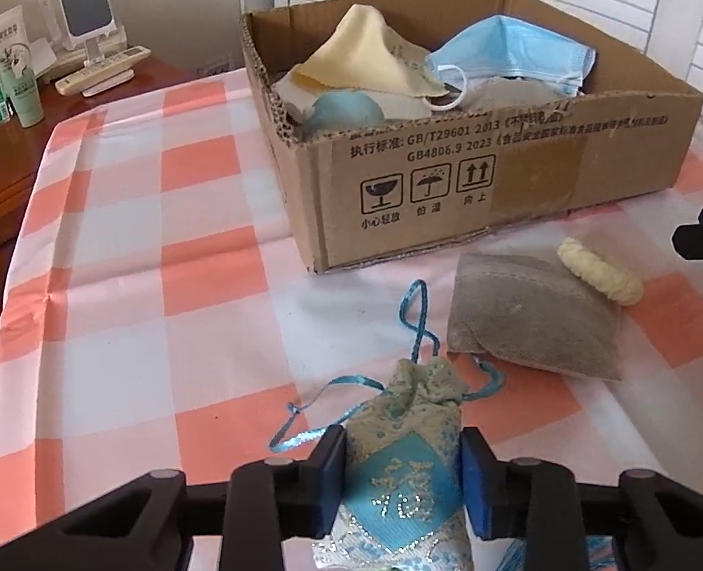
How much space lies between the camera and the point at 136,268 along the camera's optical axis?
0.275 m

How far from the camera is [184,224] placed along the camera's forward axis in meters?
0.300

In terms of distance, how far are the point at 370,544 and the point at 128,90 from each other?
63.6 cm

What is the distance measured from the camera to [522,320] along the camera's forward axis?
0.214 m

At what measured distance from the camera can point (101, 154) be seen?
36.7cm

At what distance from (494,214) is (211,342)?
158 millimetres

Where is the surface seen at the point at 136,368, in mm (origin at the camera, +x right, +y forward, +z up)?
(-101, 229, -37)

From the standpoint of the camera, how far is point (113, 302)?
10.11 inches

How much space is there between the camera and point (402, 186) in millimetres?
237

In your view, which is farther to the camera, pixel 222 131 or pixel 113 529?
pixel 222 131

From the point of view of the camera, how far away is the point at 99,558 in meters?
0.061

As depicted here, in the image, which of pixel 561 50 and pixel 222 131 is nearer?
pixel 561 50

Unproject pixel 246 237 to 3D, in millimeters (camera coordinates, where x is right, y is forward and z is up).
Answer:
(-59, 289, 27)

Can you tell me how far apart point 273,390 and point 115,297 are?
0.108 meters

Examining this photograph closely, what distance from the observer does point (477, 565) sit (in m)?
0.157

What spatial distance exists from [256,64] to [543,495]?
28.2 centimetres

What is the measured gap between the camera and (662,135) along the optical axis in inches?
10.30

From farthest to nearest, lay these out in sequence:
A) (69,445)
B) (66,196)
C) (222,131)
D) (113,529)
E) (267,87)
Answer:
(222,131) > (66,196) > (267,87) > (69,445) > (113,529)

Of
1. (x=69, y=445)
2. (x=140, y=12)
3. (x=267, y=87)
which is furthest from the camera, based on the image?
(x=140, y=12)

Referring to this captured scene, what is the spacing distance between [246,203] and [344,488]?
21.9 centimetres

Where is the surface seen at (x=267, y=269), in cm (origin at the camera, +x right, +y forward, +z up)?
(-4.4, 27.1, 0.9)

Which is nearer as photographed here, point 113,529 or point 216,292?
point 113,529

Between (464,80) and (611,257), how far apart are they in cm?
16.4
